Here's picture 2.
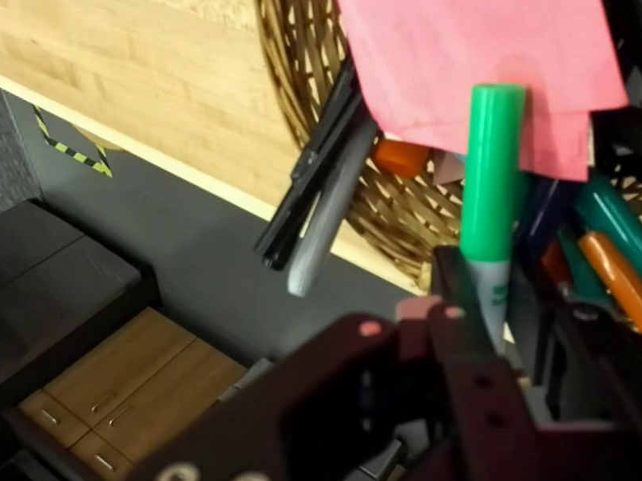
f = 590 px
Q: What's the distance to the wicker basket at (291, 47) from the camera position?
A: About 205mm.
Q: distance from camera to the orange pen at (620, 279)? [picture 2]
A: The depth is 157mm.
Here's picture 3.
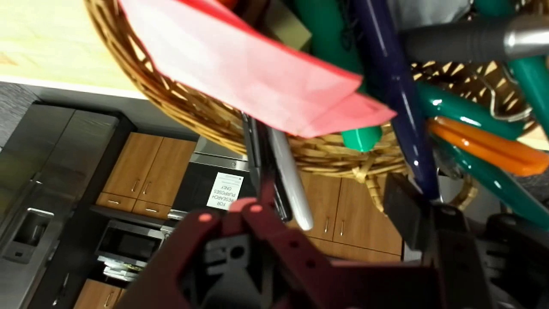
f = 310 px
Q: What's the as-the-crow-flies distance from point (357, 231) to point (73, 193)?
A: It comes to 2084mm.
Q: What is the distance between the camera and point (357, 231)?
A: Estimated at 2147mm.
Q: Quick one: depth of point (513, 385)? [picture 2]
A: Its depth is about 93mm.
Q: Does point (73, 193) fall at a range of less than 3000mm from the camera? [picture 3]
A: Yes.
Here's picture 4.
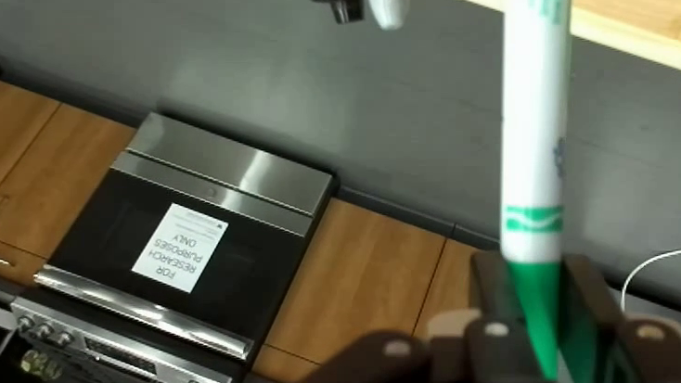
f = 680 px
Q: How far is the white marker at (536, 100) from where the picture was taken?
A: Estimated at 140mm.
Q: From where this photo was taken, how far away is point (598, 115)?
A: I'd estimate 1772mm.
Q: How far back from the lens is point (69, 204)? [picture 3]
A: The depth is 2311mm.
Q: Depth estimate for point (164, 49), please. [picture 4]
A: Somewhere near 2282mm.
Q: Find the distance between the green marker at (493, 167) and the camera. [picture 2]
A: I'd estimate 138mm.
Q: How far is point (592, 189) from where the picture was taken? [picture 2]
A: Estimated at 160mm.
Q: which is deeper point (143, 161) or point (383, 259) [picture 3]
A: The farther one is point (143, 161).
